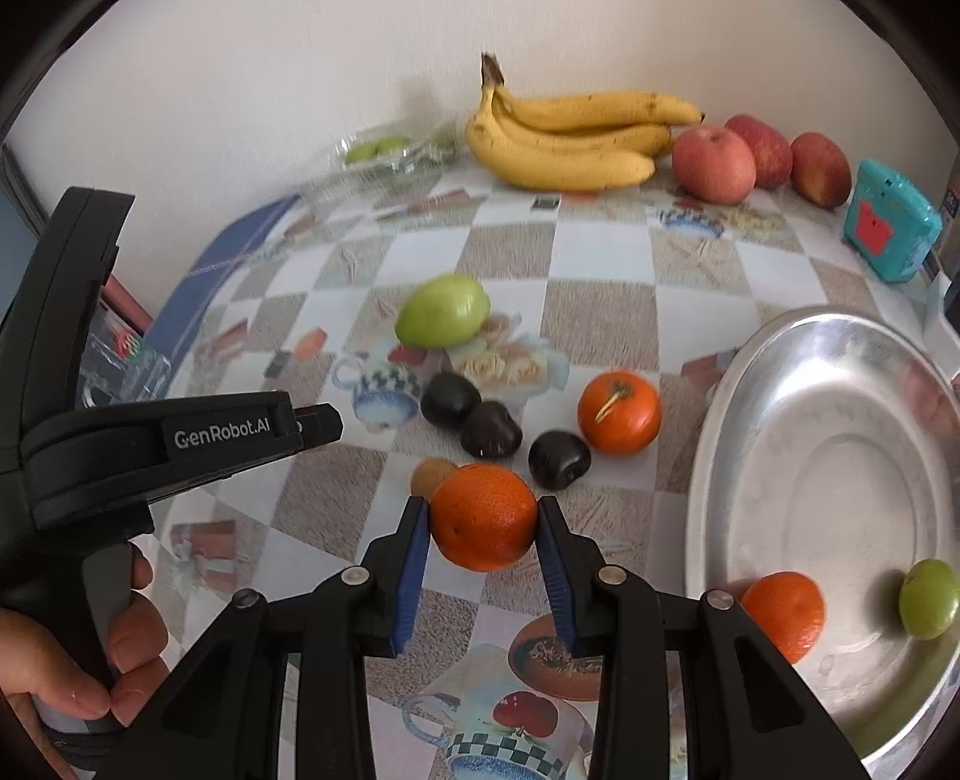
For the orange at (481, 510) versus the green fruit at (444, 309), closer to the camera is the orange.
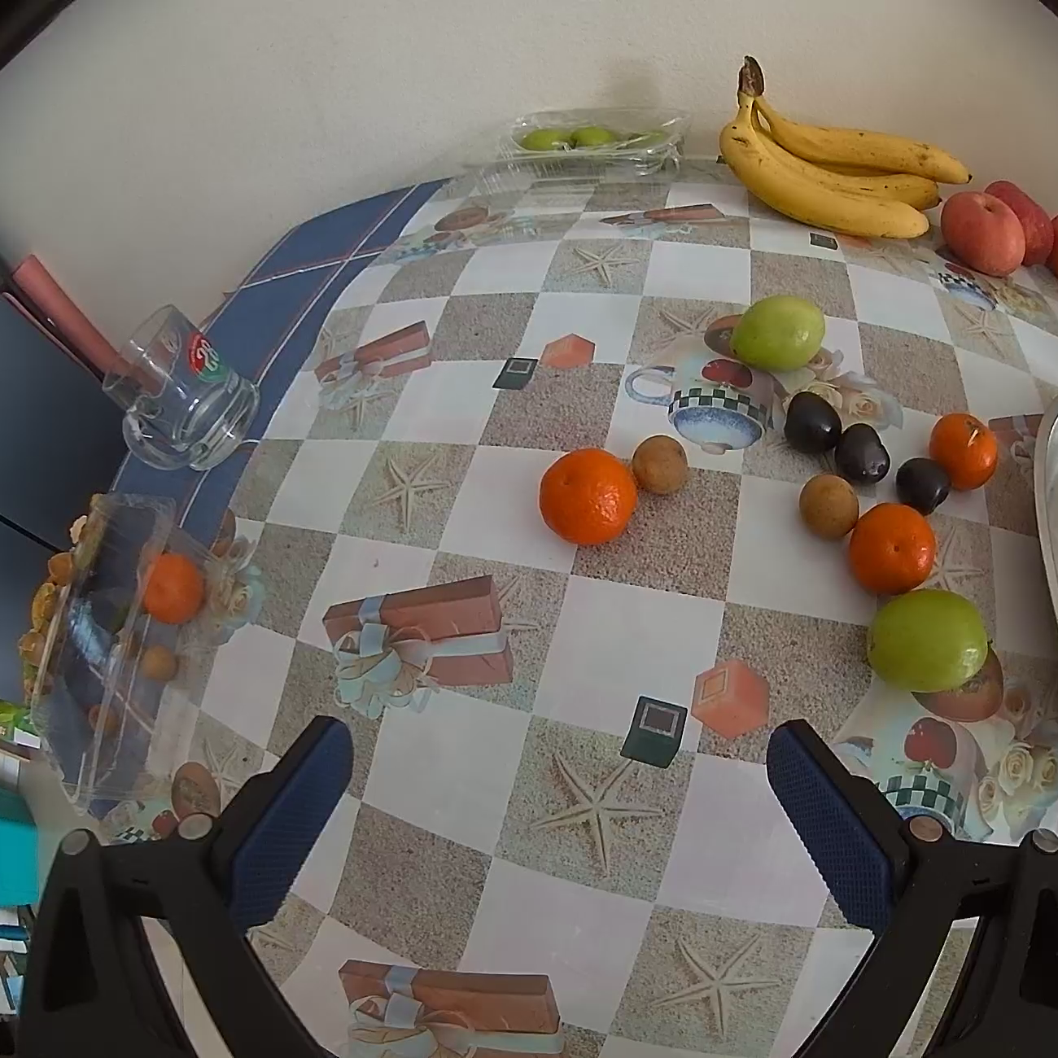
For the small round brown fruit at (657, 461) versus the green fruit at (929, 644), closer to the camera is the green fruit.
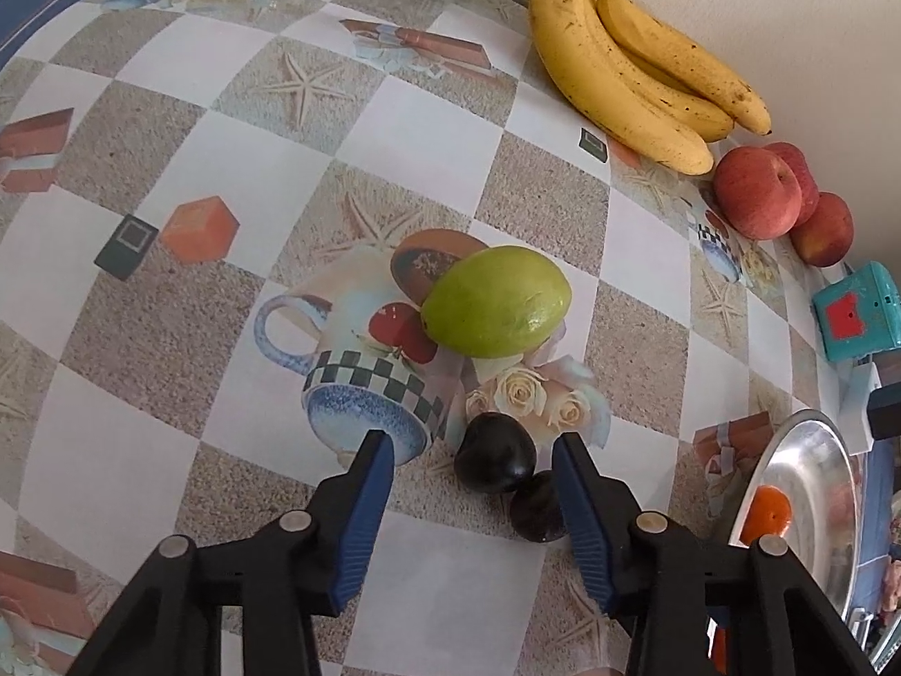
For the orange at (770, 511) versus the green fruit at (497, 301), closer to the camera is the green fruit.
